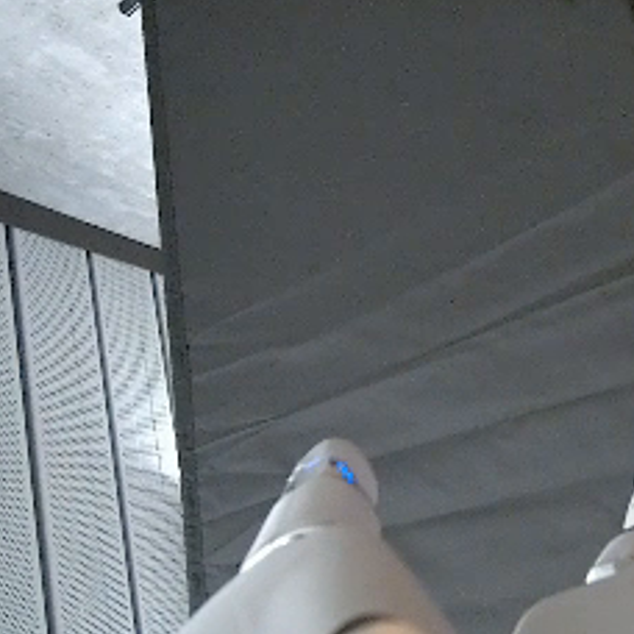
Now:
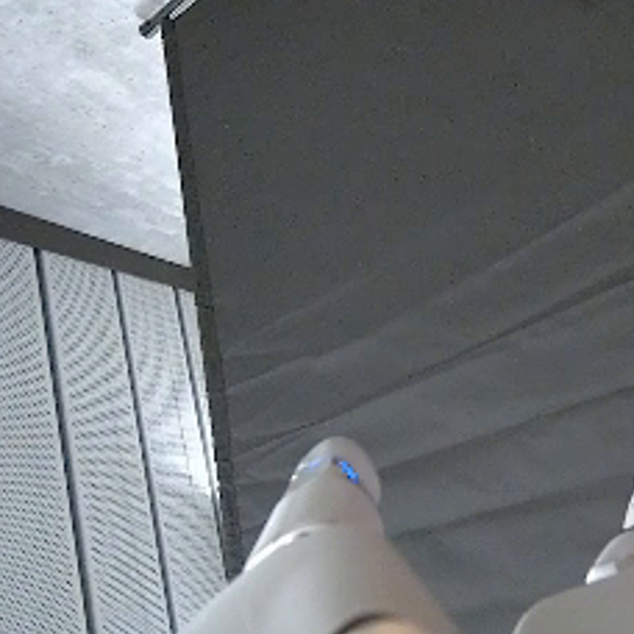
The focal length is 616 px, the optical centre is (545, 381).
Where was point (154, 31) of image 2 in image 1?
[133, 9]
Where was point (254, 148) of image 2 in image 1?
[230, 133]
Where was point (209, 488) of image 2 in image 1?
[175, 477]
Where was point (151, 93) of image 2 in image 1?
[128, 71]
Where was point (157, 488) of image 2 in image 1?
[124, 474]
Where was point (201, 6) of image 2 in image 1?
out of view
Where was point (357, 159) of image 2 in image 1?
[333, 149]
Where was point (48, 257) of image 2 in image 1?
[20, 234]
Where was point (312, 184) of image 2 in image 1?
[288, 173]
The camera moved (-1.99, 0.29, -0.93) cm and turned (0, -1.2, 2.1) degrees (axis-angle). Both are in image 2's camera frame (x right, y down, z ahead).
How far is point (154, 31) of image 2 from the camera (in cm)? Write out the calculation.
In image 1: (133, 9)
Lens distortion: small, but non-square pixels can throw off triangulation
Estimated depth ≈ 110.3 cm
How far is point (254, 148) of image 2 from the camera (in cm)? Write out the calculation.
In image 1: (230, 133)
Lens distortion: small, but non-square pixels can throw off triangulation
Estimated depth ≈ 95.1 cm
